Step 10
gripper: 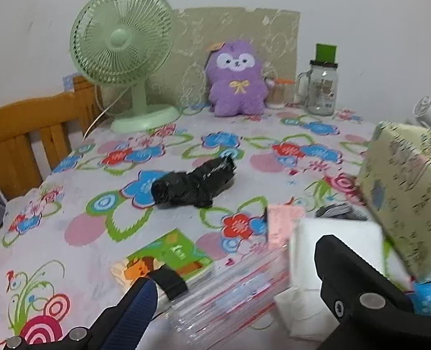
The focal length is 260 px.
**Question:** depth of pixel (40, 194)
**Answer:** 344 mm

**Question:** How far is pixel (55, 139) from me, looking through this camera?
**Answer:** 692 mm

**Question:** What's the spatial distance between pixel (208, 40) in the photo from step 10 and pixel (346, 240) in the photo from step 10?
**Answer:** 642 mm

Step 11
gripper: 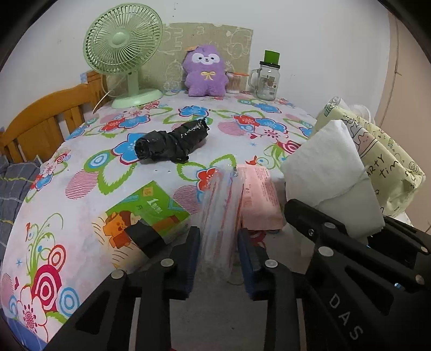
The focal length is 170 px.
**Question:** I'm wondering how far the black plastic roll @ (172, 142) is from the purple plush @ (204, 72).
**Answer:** 376 mm

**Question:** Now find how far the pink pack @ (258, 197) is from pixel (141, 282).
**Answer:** 129 mm

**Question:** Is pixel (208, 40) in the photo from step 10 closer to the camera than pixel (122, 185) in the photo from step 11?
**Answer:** No

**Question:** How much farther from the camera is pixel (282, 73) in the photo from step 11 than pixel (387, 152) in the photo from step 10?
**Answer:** 334 mm

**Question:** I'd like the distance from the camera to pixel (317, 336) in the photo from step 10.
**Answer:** 135 mm

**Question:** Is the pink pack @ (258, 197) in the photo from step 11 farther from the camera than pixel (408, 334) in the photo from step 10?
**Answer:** Yes

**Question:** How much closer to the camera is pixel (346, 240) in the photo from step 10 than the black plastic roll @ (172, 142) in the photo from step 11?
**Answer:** 30 mm

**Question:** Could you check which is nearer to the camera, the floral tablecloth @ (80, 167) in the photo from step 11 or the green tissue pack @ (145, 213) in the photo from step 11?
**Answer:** The green tissue pack

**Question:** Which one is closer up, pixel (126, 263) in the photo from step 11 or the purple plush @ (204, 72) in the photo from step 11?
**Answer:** Pixel (126, 263) in the photo from step 11

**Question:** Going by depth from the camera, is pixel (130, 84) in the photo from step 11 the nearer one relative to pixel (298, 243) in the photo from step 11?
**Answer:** No

